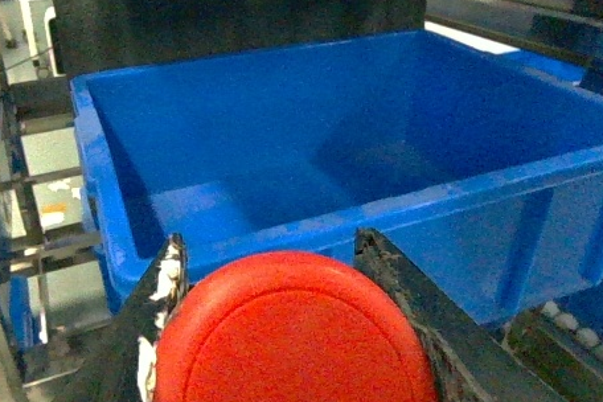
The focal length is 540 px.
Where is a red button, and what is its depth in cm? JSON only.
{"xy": [294, 356], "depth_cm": 6.8}
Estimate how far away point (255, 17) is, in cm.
63.7
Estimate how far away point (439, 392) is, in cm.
6.7
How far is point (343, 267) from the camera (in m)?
0.07
